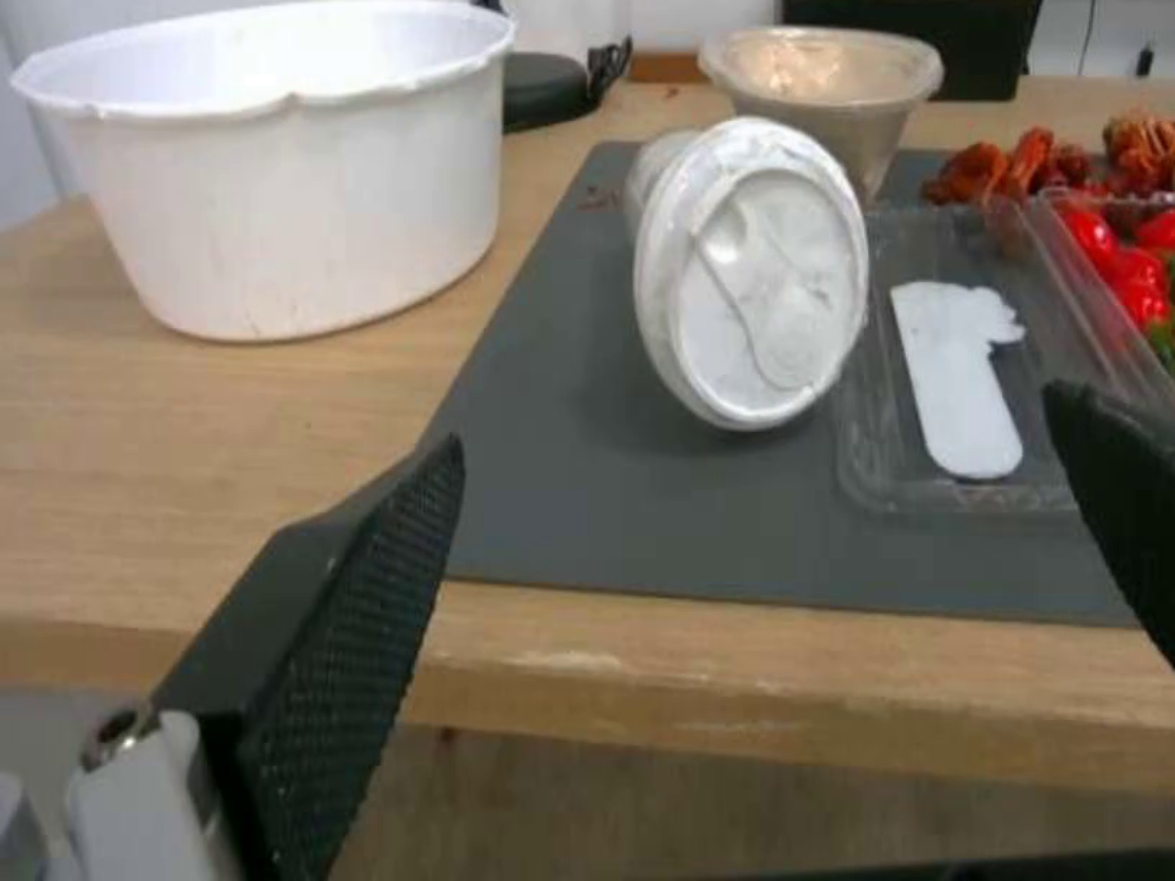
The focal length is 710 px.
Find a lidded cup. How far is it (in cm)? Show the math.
Pixel: (750, 271)
Endpoints: (633, 285), (869, 262)
Size in the image = √((869 - 633)² + (285 - 262)²) = 237 px
True size ≈ 8.4 cm
Depth = focal length × true size / size in the image = 710 × 8.4 / 237 = 25.2 cm
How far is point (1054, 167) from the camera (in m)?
0.430
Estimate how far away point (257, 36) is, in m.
0.439
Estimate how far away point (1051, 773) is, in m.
0.184
